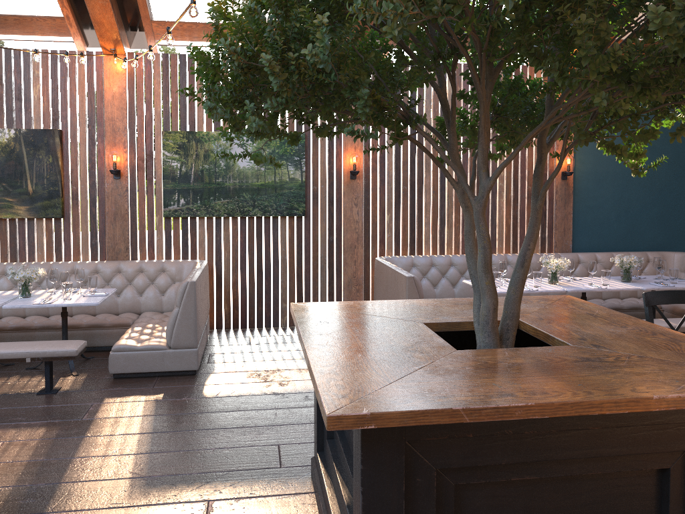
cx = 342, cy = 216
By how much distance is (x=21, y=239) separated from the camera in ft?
21.9

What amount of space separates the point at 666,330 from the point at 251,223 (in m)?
5.00

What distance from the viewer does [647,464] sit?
7.11 ft

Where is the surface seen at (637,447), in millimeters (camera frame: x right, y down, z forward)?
(1051, 821, 2112)

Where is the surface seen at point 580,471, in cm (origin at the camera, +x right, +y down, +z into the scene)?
(86, 91, 213)

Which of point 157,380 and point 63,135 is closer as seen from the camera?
point 157,380

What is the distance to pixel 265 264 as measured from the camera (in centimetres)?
709

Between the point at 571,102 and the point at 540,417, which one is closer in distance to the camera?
the point at 540,417

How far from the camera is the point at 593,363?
7.53 ft

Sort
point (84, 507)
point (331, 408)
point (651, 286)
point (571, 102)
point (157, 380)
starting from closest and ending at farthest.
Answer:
point (331, 408) < point (571, 102) < point (84, 507) < point (157, 380) < point (651, 286)

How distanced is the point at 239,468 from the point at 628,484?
7.26ft

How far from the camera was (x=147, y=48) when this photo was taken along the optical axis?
7.00 meters

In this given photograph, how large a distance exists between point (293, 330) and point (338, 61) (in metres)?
4.98

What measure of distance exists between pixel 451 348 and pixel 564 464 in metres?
0.61

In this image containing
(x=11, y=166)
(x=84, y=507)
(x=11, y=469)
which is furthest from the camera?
(x=11, y=166)

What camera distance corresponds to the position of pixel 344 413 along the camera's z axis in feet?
5.83

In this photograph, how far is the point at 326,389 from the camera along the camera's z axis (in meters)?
2.00

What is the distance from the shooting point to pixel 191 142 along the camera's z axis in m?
6.83

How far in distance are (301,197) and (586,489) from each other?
5219mm

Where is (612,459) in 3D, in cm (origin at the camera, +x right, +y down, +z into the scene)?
(98, 88, 214)

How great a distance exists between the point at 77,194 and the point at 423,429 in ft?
19.3

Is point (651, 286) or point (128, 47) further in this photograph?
point (128, 47)

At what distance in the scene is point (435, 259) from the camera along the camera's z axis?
7.21m
